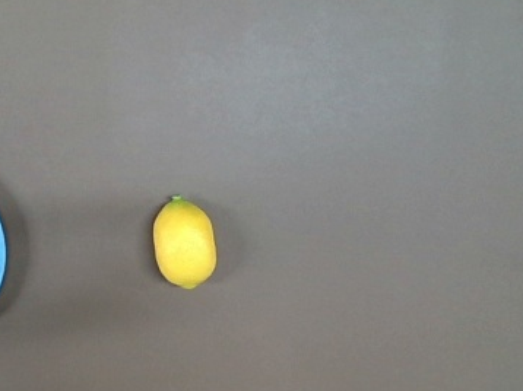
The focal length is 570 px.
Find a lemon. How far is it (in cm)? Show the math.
Location: (184, 239)
Endpoints: (184, 199), (184, 288)
Size in the image = 288 - 199 = 89 px
Actual size ≈ 8.6 cm
Depth = focal length * actual size / size in the image = 570 * 8.6 / 89 = 55.1 cm
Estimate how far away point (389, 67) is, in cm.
56.1
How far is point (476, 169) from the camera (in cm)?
57.7
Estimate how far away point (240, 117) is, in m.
0.57
